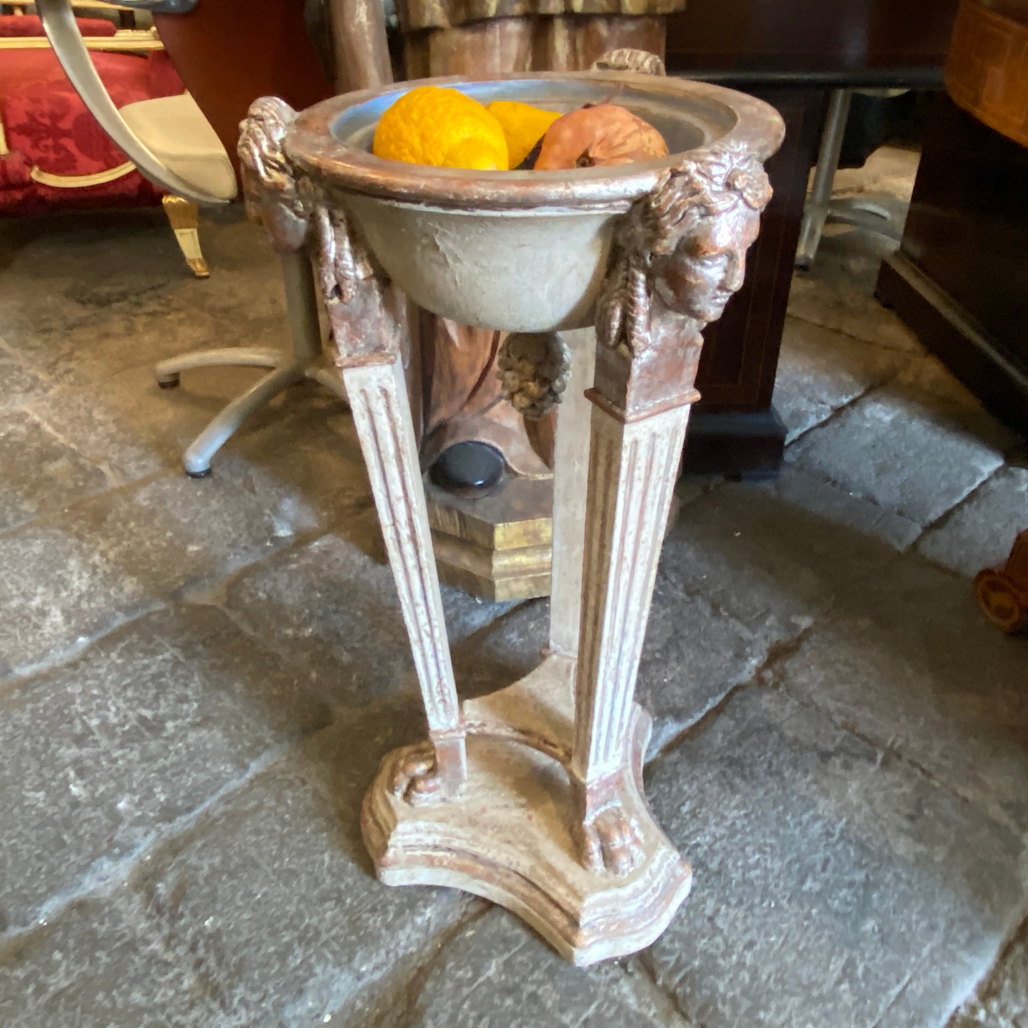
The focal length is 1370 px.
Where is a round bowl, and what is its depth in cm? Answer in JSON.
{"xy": [512, 212], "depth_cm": 97.3}
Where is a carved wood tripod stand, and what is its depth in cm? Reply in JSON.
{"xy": [617, 468], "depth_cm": 111.7}
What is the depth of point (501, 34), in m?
1.58
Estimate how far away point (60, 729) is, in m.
1.64
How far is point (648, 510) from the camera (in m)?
1.16
